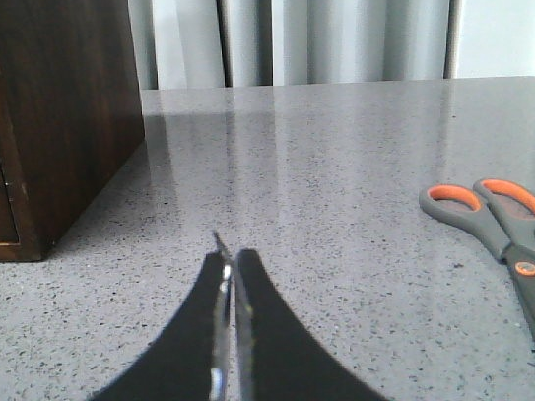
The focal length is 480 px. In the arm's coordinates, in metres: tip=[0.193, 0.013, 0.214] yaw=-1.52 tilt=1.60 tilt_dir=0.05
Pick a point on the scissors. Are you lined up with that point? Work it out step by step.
Scissors: pixel (508, 235)
Spot straight below the gripper: below the image
Gap right in the image: about 0.165 m
Gap up in the image: about 0.164 m
Image right, in the arm's axes = (cos(yaw), sin(yaw)) = (cos(-1.52), sin(-1.52)) = (0.051, -0.999)
Image up, in the arm's axes = (-sin(yaw), cos(yaw)) = (0.999, 0.051)
Move = gap right * image right + gap up * image up = 0.165 * (0.051, -0.999) + 0.164 * (0.999, 0.051) = (0.172, -0.156) m
New position = tip + move = (0.193, 0.013) + (0.172, -0.156) = (0.365, -0.143) m
Distance to move = sqrt(0.172^2 + (-0.156)^2) = 0.232 m
Lined up (within 0.02 m)? 0.232 >= 0.02, so no
